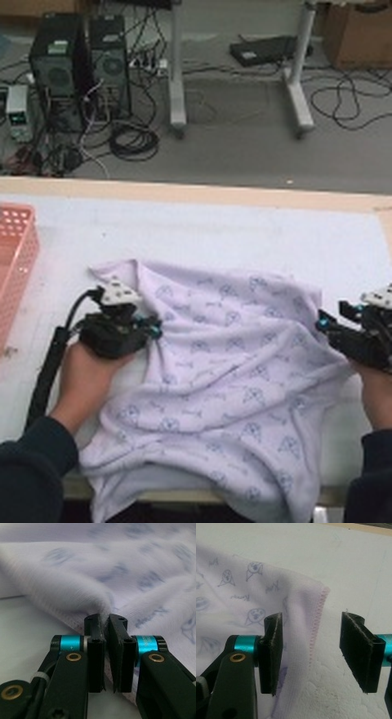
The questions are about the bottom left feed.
How far do you reckon the cloth at (166,575) is from the surface at (115,691)?
Answer:
127 millimetres
please estimate depth for the cloth at (166,575)
Answer:
174 millimetres
Could you figure out which of the surface at (115,691) and the surface at (94,578) is farther away?
Answer:
The surface at (94,578)
